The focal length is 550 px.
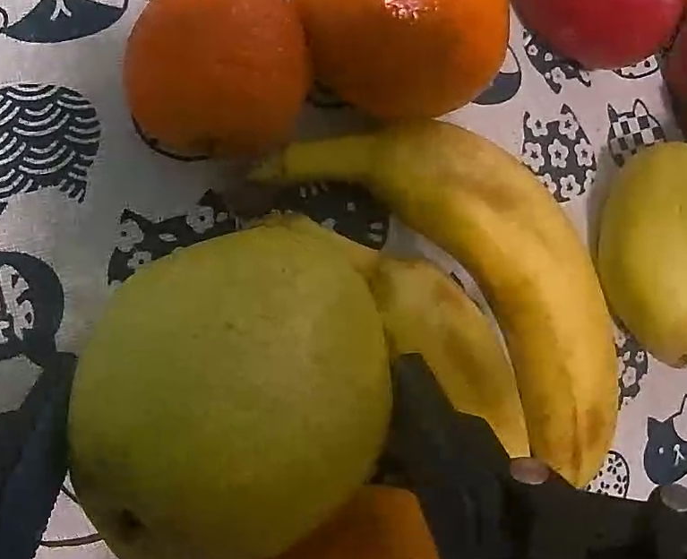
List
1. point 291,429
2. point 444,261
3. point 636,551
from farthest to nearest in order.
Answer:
point 444,261, point 291,429, point 636,551

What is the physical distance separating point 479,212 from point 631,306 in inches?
3.17

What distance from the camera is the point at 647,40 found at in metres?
0.17

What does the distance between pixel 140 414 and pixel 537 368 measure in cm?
12.5

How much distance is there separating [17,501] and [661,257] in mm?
191

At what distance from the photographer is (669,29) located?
169 mm

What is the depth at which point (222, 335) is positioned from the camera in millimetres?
90

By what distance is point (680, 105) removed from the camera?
220 millimetres

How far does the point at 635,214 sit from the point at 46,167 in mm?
189

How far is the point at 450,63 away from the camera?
0.429 feet

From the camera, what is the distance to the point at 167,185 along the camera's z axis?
0.14m

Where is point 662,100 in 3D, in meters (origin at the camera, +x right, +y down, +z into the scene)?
(0.161, -0.079, 0.227)

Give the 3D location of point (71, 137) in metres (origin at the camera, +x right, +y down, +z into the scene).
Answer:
(-0.070, -0.037, 0.127)

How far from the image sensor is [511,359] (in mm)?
172

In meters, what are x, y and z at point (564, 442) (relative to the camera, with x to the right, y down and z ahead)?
(0.074, 0.054, 0.165)

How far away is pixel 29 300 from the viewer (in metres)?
0.12

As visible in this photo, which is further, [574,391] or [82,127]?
[574,391]

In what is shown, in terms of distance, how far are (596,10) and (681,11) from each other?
1.90 inches

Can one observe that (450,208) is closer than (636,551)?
No

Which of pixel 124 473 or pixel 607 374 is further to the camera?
pixel 607 374

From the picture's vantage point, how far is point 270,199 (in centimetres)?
15.0

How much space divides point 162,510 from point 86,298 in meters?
0.07

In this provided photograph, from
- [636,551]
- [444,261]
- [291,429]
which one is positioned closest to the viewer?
[636,551]
